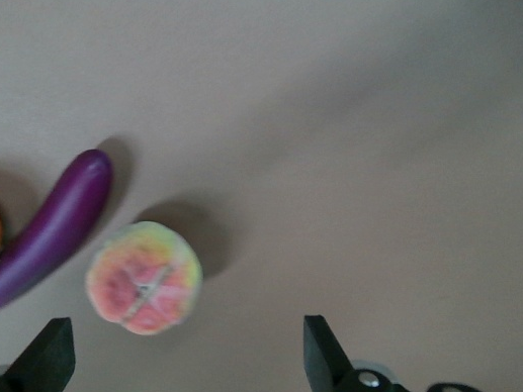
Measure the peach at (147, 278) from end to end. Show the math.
True size ≈ 7.3 cm
Edges: (96, 253), (194, 302)
Size in pixels = √((194 - 96)² + (302 - 253)²) = 110 px
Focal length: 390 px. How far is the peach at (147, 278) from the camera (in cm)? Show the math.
Depth = focal length · true size / size in pixels = 390 · 7.3 / 110 = 25.9 cm
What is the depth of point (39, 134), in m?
0.287
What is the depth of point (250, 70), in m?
0.270
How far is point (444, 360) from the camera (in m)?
0.344
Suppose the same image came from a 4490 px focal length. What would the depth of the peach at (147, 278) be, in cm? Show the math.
Depth = focal length · true size / size in pixels = 4490 · 7.3 / 110 = 298.0 cm
